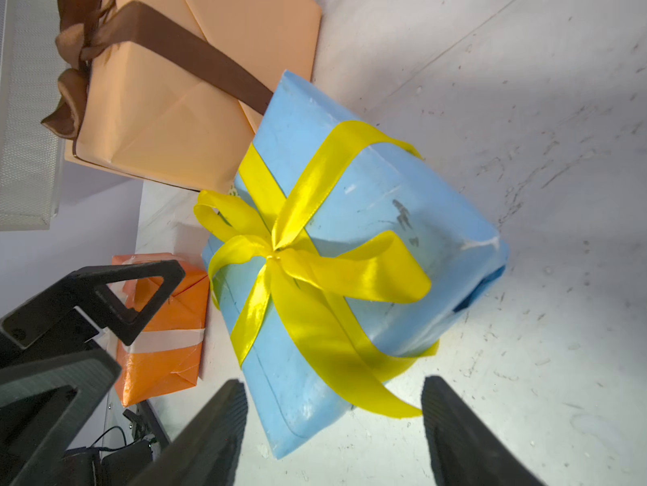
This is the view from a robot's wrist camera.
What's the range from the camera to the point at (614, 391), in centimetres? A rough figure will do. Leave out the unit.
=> 11
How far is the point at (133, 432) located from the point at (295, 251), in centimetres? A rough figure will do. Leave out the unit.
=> 52
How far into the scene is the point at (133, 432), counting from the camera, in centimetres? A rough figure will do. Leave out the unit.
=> 45
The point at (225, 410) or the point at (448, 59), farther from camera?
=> point at (448, 59)
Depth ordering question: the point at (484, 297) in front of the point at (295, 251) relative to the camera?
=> No.
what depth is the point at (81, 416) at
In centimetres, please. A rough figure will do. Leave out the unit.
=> 12
